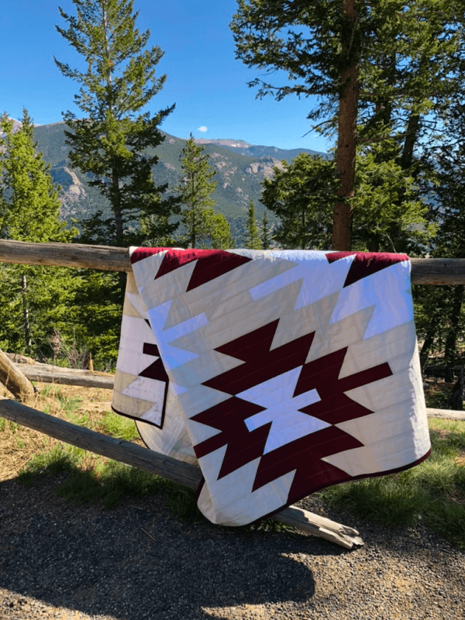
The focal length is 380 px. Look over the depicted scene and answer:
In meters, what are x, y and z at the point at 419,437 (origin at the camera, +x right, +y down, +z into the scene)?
(1.11, 0.76, 2.23)

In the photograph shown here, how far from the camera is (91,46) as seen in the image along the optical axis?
1495 cm

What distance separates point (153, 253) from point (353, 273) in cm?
129

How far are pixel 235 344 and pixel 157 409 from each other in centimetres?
84

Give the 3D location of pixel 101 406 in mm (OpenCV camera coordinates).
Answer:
(-1524, 1119, 4352)

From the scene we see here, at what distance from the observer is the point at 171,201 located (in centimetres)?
1775

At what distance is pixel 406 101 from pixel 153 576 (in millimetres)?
12022

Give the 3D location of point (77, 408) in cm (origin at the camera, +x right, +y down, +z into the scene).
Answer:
(-174, 110, 420)

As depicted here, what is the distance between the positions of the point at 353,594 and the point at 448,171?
1517 cm

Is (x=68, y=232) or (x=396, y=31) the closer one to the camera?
(x=396, y=31)

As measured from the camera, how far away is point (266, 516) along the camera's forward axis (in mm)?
2250

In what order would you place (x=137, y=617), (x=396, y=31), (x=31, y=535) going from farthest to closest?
1. (x=396, y=31)
2. (x=31, y=535)
3. (x=137, y=617)

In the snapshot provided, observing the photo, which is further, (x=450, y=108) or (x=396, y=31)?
(x=450, y=108)

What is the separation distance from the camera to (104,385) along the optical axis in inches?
190

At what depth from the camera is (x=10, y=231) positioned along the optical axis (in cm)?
1477

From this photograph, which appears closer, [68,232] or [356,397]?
[356,397]

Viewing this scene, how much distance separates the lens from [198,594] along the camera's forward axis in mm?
2217

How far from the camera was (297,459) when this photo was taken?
2.31 meters

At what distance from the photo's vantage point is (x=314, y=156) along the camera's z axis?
12.7m

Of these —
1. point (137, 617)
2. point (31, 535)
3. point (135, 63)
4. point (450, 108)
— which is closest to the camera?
point (137, 617)

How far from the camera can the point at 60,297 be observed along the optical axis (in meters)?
16.5

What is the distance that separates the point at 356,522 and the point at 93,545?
1877 mm

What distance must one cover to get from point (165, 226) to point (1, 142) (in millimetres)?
7260
